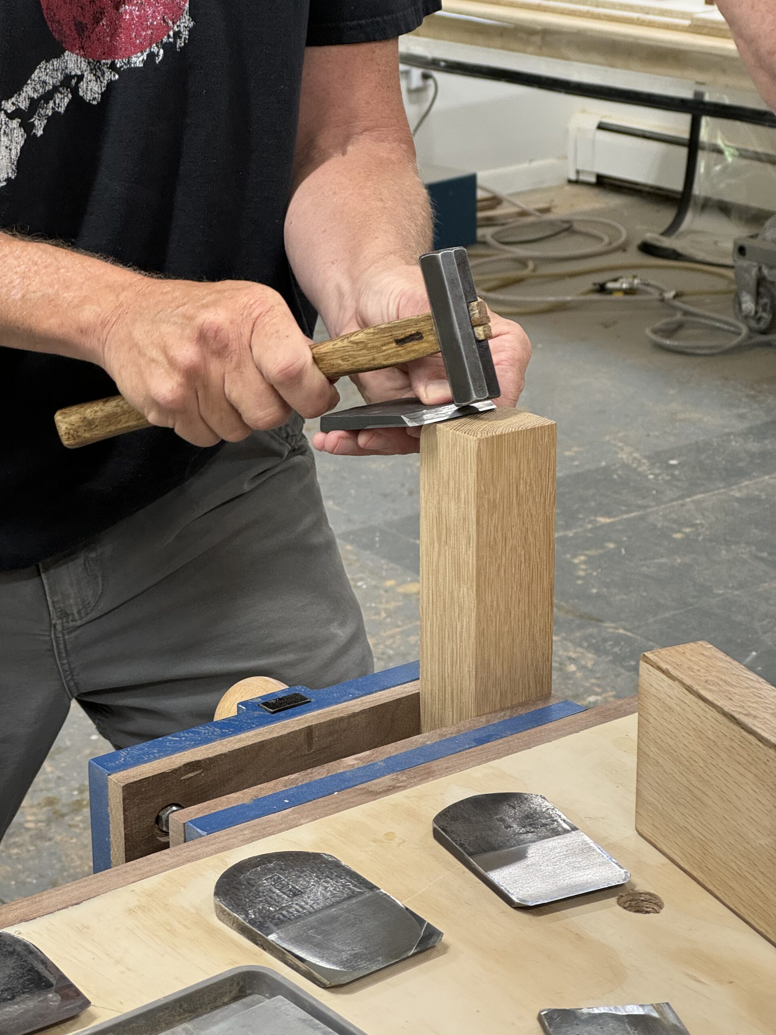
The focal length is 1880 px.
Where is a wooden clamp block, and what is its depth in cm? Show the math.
Location: (241, 756)
Opposite edges: (92, 815), (415, 687)
Size in pixels = √((415 - 92)² + (815 - 687)²) = 347 px
Physical size ≈ 19.1 cm
Depth = focal length × physical size / size in pixels = 1880 × 19.1 / 347 = 103.5 cm
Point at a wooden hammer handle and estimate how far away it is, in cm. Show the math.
Location: (324, 357)
Opposite edges: (57, 429), (485, 317)
Size in pixels = √((485 - 57)² + (429 - 317)²) = 442 px
Physical size ≈ 24.3 cm
Depth = focal length × physical size / size in pixels = 1880 × 24.3 / 442 = 103.4 cm
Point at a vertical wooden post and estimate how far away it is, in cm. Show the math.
Location: (485, 563)
Opposite edges: (476, 715), (494, 411)
Size in pixels = √((494 - 476)² + (715 - 411)²) = 305 px
Physical size ≈ 16.4 cm
Depth = focal length × physical size / size in pixels = 1880 × 16.4 / 305 = 101.1 cm
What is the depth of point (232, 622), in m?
1.260
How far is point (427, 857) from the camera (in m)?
0.900
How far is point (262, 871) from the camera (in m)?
0.883
